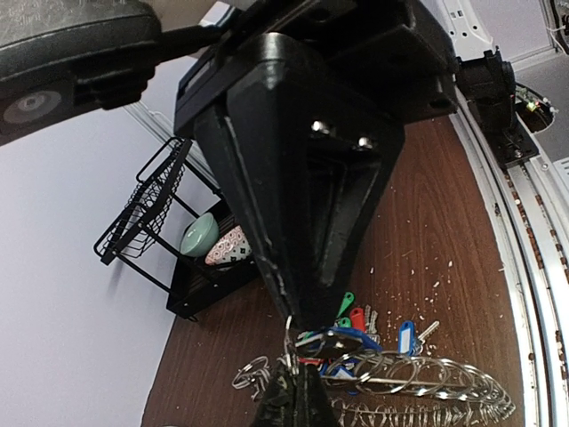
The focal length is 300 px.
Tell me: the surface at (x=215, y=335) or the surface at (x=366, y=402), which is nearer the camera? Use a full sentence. In the depth comparison of the surface at (x=215, y=335) and the surface at (x=366, y=402), the closer one is the surface at (x=366, y=402).
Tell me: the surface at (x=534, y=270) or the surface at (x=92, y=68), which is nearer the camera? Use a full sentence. In the depth comparison of the surface at (x=534, y=270) and the surface at (x=92, y=68), the closer one is the surface at (x=92, y=68).
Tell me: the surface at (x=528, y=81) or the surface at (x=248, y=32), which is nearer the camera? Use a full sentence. In the depth comparison of the surface at (x=528, y=81) and the surface at (x=248, y=32), the closer one is the surface at (x=248, y=32).
